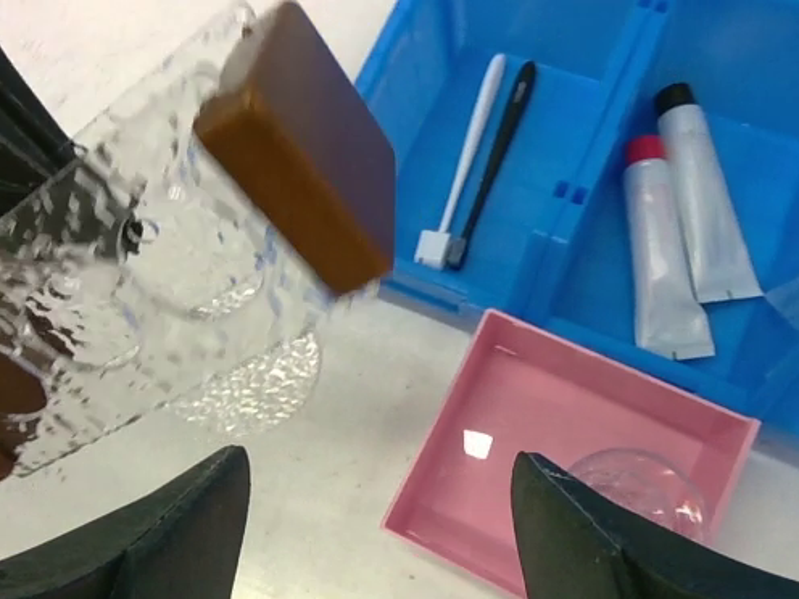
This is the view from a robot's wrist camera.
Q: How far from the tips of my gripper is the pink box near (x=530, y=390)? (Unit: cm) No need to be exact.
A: Roughly 31 cm
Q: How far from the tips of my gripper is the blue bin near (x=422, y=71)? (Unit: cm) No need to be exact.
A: Roughly 40 cm
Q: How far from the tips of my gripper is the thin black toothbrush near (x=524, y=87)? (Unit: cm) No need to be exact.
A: Roughly 43 cm
